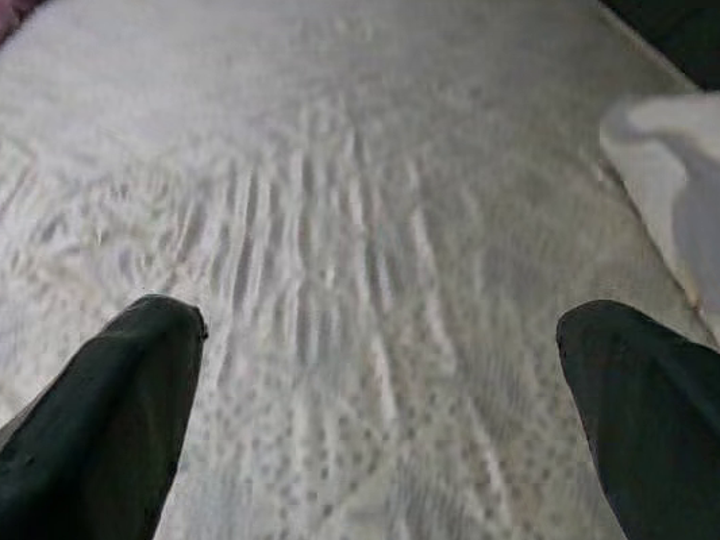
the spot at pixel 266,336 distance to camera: 506 millimetres
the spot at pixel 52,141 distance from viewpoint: 721 millimetres
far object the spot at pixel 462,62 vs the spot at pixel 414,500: the spot at pixel 462,62
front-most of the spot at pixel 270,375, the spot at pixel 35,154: the spot at pixel 270,375
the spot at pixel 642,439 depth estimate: 80 millimetres
